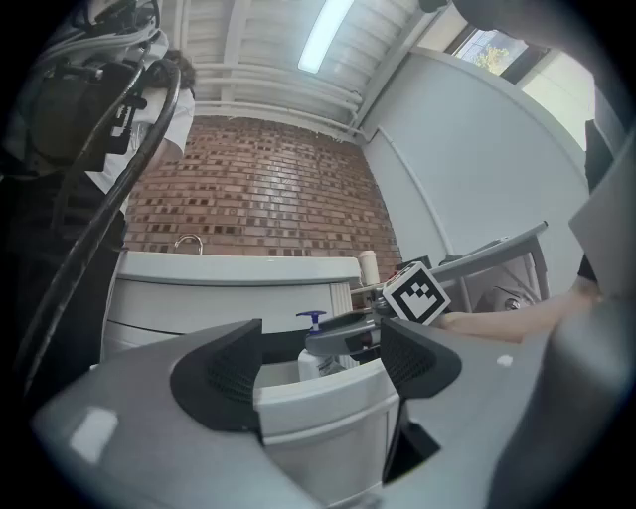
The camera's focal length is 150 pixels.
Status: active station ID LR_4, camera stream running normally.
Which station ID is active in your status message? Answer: LR_4
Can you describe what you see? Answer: I see a room with a brick back wall, a white sink or tub with a tap, a bottle with a blue pump top, a black-and-white marker, and people at the left and right, with my gripper jaws in front.
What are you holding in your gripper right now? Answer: Nothing that I can see
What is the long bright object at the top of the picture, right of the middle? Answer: It is a ceiling light.
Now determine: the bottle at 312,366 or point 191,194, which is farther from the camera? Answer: Point 191,194
